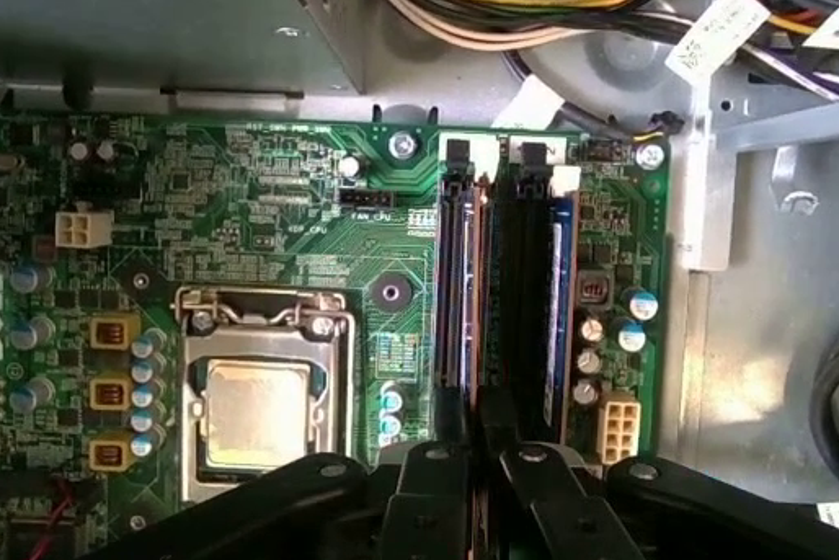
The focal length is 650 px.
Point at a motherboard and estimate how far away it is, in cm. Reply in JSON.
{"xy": [157, 309], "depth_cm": 19.2}
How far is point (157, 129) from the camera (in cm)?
18.9
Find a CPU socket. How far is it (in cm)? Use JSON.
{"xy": [266, 351], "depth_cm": 18.9}
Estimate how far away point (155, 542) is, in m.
0.086
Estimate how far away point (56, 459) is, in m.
0.196
